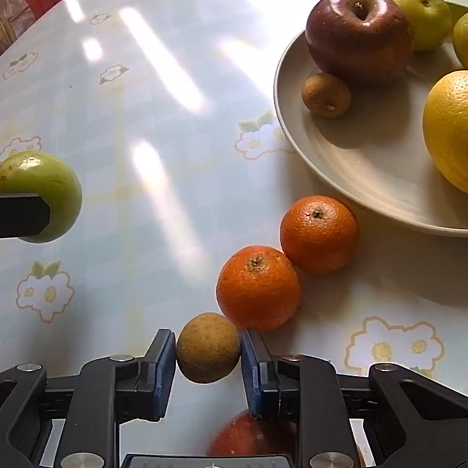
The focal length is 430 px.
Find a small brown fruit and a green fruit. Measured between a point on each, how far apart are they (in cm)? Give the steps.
Small brown fruit: at (208, 347), depth ≈ 13.1 cm
Green fruit: at (59, 186), depth ≈ 19.4 cm
Offset in the image plane ≈ 9.3 cm
Depth offset = 19.4 − 13.1 = 6.3 cm
Distance = √(offset in the image plane² + depth offset²) = √(9.3² + 6.3²) = 11.2 cm
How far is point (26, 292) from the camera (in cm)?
25.7
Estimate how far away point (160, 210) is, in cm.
25.5
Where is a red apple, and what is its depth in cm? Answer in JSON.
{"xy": [358, 34], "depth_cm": 20.7}
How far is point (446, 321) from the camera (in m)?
0.18
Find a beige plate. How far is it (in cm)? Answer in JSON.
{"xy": [369, 178], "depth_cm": 22.0}
